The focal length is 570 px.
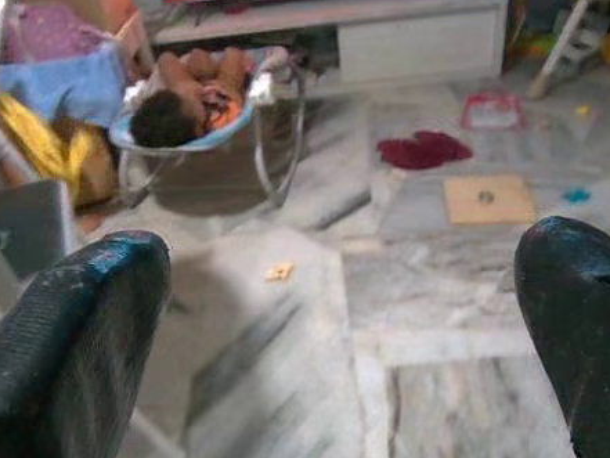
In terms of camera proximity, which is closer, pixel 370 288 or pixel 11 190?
pixel 11 190

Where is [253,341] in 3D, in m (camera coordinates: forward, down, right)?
(1.154, 0.229, -0.104)

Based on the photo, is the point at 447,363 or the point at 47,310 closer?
the point at 47,310

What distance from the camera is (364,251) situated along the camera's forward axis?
1.335 meters

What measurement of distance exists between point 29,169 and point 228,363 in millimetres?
515

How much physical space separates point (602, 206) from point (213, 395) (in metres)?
1.016

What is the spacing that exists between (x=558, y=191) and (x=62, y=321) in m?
1.531

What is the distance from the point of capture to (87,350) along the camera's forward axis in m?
0.068

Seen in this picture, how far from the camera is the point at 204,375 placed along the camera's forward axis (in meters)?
1.097

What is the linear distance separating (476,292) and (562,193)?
440mm

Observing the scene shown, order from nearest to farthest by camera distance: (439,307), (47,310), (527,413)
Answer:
1. (47,310)
2. (527,413)
3. (439,307)

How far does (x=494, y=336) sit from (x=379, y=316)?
228 millimetres

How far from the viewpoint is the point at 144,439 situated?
99.8 cm

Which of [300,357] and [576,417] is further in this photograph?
[300,357]

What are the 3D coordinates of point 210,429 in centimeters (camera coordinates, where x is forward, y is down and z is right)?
(100.3, 35.7, -16.7)

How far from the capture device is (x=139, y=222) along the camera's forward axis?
1535 mm

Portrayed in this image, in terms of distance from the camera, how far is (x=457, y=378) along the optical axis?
1028mm

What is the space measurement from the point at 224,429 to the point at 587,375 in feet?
3.275

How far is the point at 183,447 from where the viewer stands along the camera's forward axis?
3.215ft

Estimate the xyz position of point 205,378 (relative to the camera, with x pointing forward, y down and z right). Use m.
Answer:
(1.094, 0.290, -0.192)

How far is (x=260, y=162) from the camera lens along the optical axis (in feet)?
4.683

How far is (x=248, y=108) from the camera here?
1.408m

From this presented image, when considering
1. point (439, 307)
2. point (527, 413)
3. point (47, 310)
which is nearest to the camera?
point (47, 310)
